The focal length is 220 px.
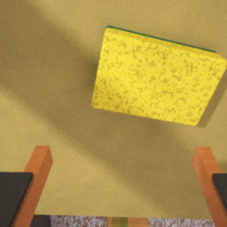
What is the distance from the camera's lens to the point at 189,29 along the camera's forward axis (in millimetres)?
170

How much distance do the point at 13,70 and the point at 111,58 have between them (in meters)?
0.09

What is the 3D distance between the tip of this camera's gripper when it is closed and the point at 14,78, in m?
0.14

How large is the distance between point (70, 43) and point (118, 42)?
0.05 metres

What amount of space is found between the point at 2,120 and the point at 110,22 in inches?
5.50

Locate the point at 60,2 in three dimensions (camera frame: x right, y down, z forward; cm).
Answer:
(-3.8, -8.0, 16.1)

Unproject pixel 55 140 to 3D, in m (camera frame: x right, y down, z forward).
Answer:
(-0.060, 0.028, 0.231)

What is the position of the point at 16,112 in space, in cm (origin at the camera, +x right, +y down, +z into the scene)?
(-9.2, -0.1, 21.2)

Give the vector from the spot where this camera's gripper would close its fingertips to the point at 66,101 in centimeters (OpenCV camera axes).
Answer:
(-4.8, -3.0, 10.2)

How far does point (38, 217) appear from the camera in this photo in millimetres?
1447

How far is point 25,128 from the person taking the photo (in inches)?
8.78

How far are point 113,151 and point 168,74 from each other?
11.2 cm

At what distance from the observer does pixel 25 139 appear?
23.1 cm

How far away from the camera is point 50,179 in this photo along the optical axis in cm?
26.4

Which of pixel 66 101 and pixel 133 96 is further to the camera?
pixel 66 101

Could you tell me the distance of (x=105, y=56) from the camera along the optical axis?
0.16 meters

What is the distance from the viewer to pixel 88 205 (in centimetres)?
29.2

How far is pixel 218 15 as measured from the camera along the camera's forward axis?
0.16 m

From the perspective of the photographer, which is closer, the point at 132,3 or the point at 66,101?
the point at 132,3

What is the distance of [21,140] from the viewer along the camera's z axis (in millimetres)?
231

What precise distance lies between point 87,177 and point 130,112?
0.12 meters

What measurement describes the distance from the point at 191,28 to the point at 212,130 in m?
0.11
